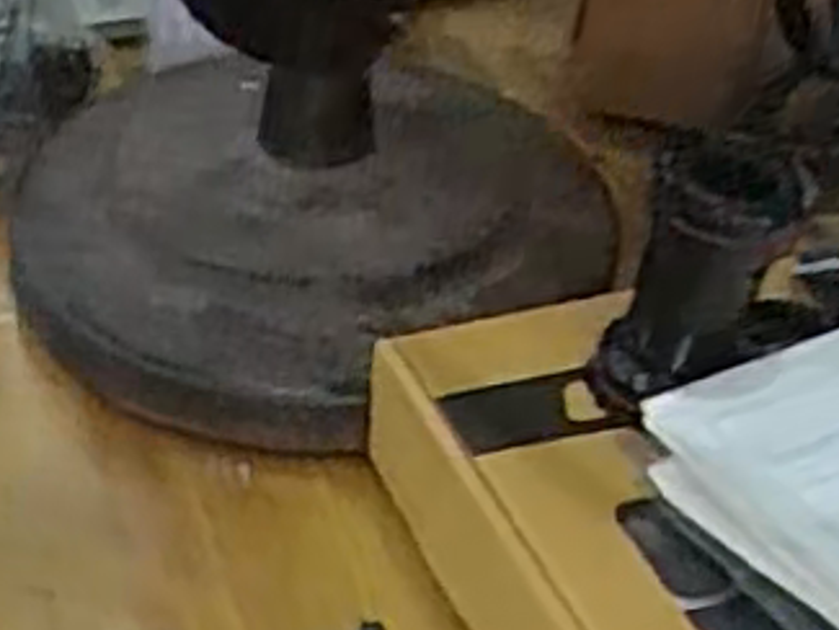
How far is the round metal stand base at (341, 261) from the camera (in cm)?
64.0
